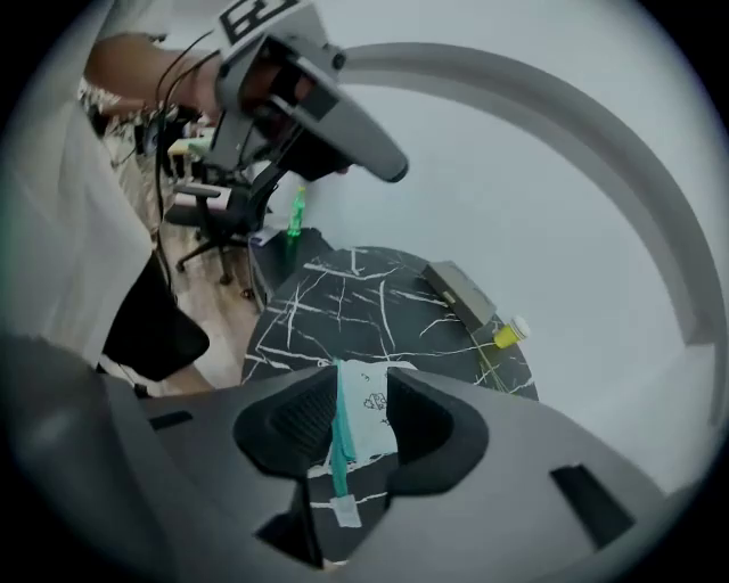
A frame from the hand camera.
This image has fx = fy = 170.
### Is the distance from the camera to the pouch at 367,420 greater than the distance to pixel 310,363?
No

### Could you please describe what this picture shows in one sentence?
A fisheye view from a gripper shows its black jaws around a white and teal item over a dark, white-veined table, with a person holding another gripper device at the upper left and an office chair in the background.

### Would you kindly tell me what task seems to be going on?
Handling a white and teal item with grippers

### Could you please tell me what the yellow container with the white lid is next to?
The yellow container with the white lid is next to a grey box.

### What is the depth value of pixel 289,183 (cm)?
116.3

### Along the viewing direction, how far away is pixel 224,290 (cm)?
93.0

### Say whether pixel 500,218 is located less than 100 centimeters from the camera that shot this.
Yes

